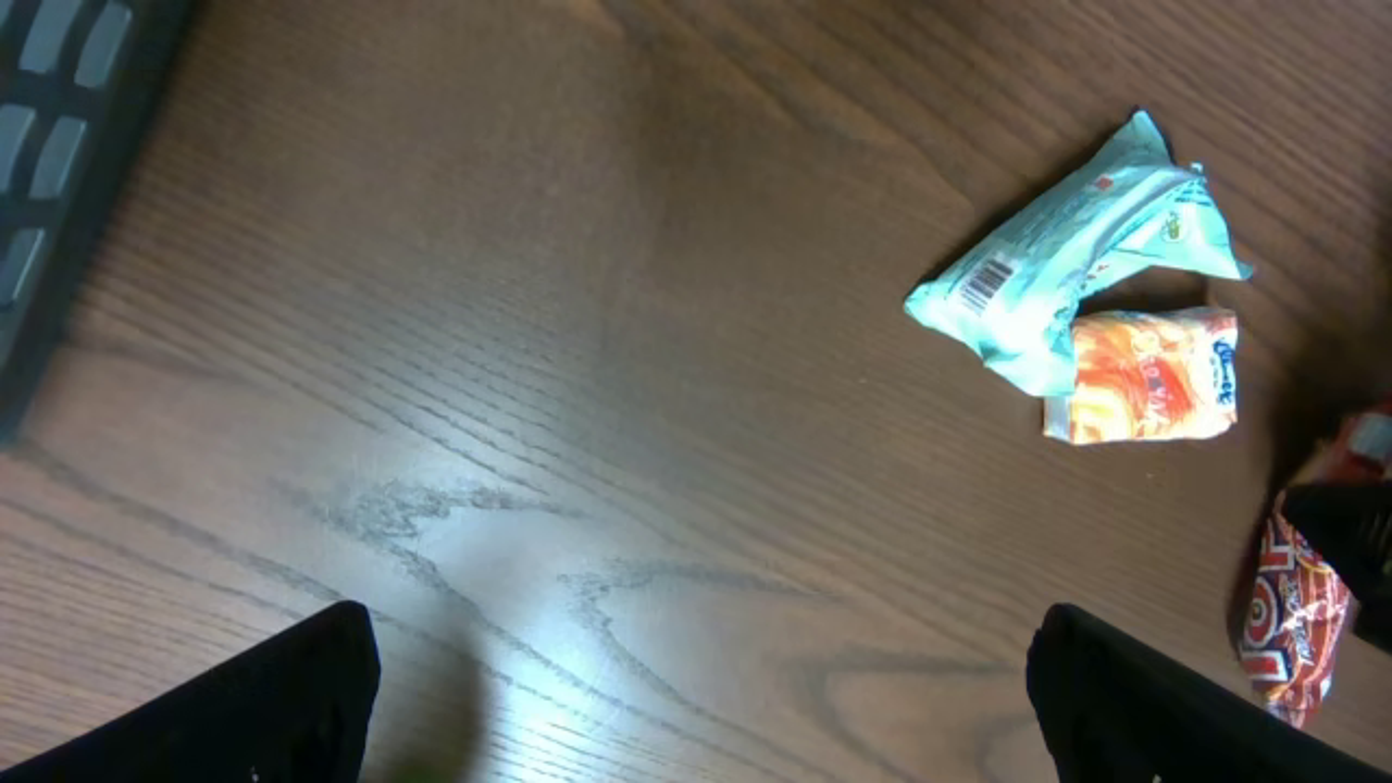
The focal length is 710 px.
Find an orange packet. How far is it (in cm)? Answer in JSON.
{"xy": [1158, 373], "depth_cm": 29.0}
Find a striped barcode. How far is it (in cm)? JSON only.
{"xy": [992, 272], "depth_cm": 27.8}
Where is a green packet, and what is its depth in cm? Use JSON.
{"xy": [1127, 218], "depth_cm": 26.1}
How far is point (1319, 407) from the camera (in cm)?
33.7
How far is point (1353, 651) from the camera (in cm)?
36.4
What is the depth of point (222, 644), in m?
0.293
